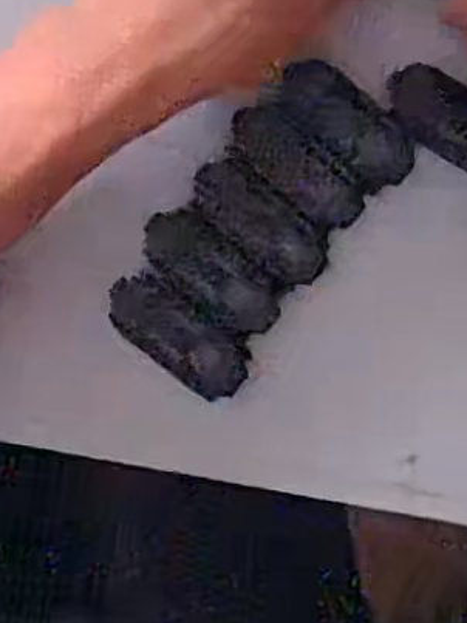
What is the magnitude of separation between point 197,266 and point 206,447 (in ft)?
0.25

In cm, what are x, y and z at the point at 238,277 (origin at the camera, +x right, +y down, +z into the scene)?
(0.2, -1.1, 30.4)

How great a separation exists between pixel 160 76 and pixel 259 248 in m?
0.08

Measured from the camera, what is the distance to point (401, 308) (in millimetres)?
349

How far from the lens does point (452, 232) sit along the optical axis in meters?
0.34

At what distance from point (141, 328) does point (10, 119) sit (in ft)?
0.28

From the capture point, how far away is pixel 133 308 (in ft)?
0.99

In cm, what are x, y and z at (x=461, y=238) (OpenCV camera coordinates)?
(8.3, -2.7, 34.1)

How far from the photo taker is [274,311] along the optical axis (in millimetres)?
306

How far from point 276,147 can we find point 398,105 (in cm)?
4.4

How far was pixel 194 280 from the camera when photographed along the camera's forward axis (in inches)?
11.95

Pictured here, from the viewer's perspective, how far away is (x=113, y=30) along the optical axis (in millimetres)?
251

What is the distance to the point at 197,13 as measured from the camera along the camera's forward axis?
0.798ft

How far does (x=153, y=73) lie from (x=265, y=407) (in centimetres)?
14.7

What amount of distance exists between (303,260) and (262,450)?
81 millimetres

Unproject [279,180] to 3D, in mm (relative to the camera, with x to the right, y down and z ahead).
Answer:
(15, -43, 303)

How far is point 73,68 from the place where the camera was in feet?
0.82

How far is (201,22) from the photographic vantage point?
24.4cm
